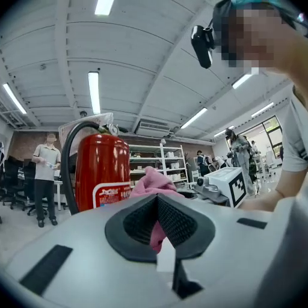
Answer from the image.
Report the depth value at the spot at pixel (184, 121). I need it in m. 3.701 m
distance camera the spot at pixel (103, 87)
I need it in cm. 183.3 cm
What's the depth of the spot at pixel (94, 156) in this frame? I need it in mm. 155 mm
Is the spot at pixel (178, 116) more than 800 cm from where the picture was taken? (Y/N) N
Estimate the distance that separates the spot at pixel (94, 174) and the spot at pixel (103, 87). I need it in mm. 2684 mm
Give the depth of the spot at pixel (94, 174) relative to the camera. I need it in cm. 14.5 cm
